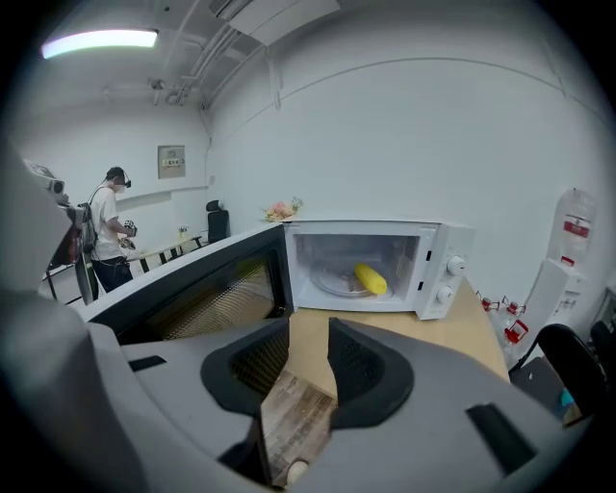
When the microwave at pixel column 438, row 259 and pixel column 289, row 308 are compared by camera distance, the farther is pixel column 289, row 308.
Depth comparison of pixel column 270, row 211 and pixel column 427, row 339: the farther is pixel column 270, row 211.
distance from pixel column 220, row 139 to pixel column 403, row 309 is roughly 289.0cm
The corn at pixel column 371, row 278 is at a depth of 34.1cm.
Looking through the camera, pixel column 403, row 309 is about 32.2cm away.
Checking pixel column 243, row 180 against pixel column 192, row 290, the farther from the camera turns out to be pixel column 243, row 180.
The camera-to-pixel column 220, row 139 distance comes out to 178.5cm.
